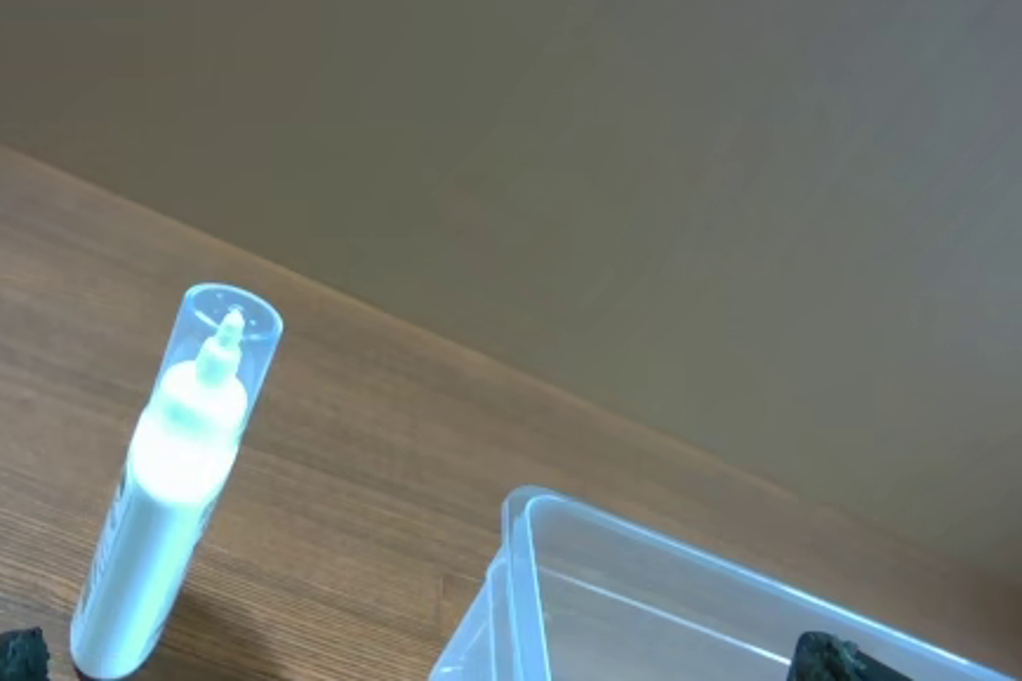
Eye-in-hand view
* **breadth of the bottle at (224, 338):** 3 cm
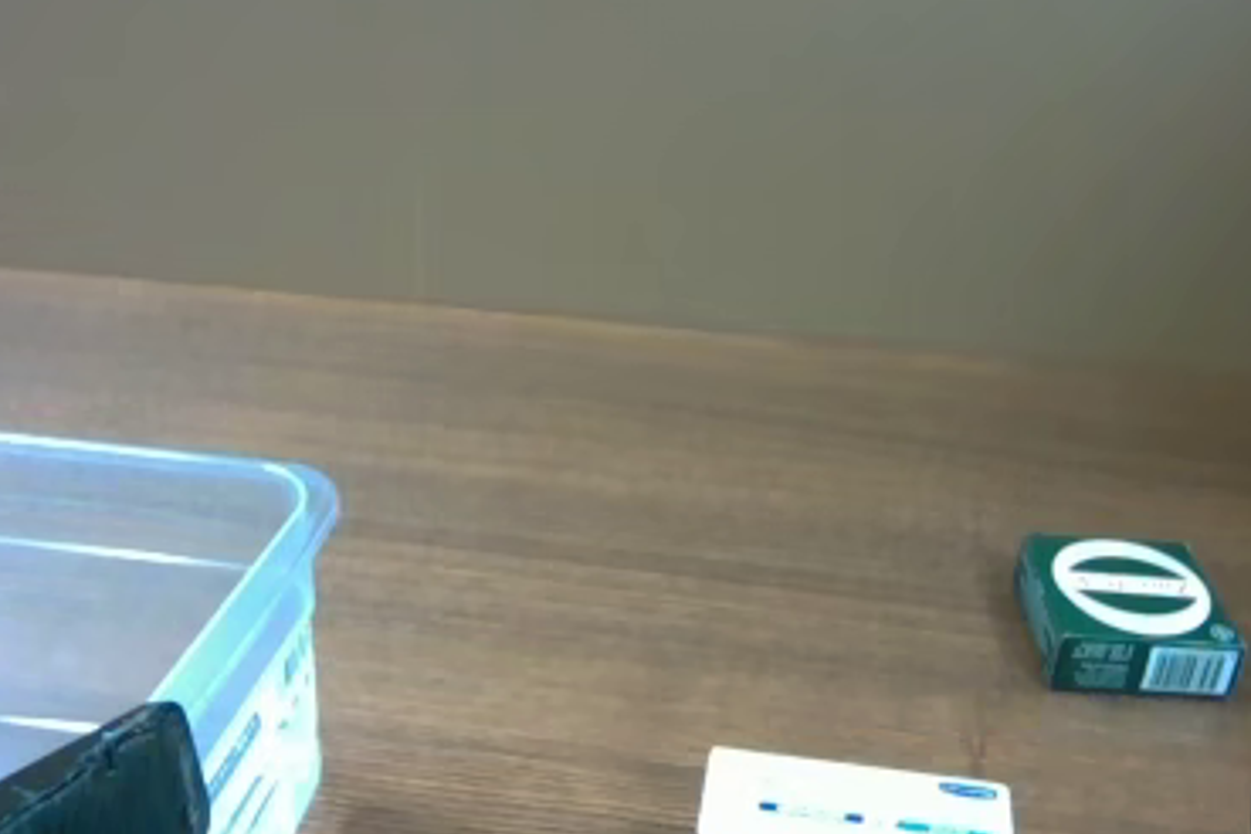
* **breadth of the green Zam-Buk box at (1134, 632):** 7 cm
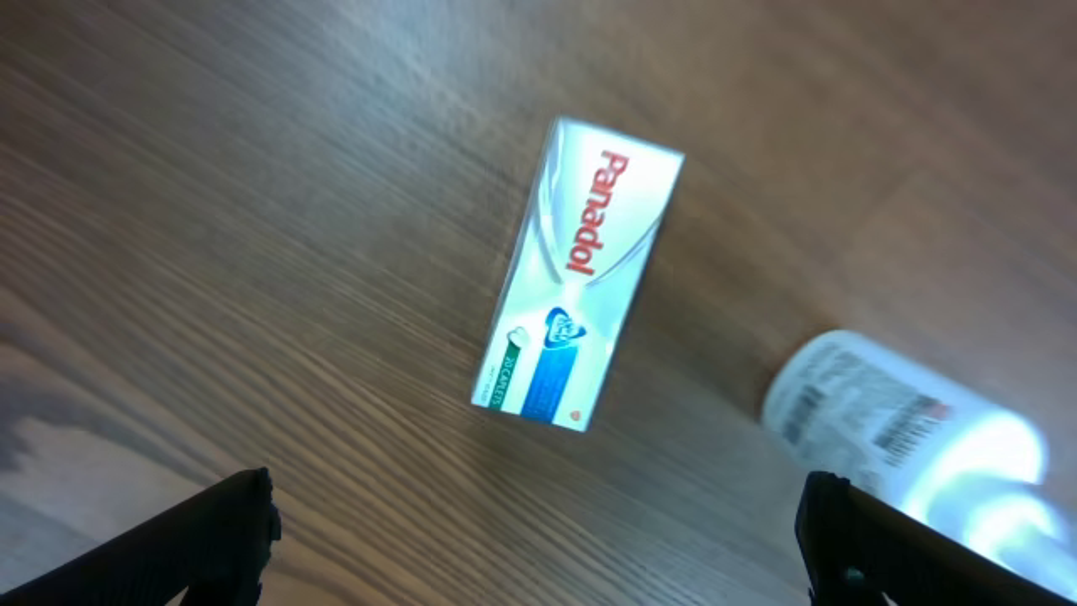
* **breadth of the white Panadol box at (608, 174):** 5 cm
